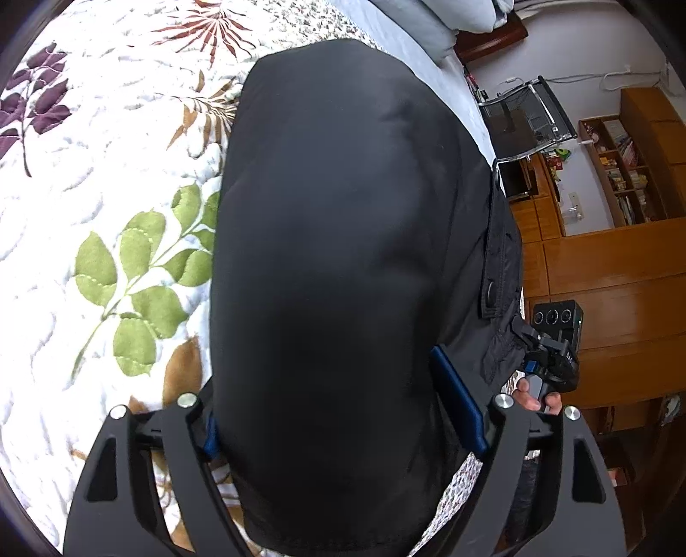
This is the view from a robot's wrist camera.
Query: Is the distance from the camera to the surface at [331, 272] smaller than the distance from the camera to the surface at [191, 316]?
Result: yes
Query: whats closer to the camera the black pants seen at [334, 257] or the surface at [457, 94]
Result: The black pants seen at [334, 257], by the look of it.
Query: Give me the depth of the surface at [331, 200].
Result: I'd say 78mm.
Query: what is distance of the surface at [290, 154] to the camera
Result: Maybe 81mm.
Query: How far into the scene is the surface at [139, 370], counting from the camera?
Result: Looks like 81mm.
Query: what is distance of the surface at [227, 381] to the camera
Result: 72mm from the camera.
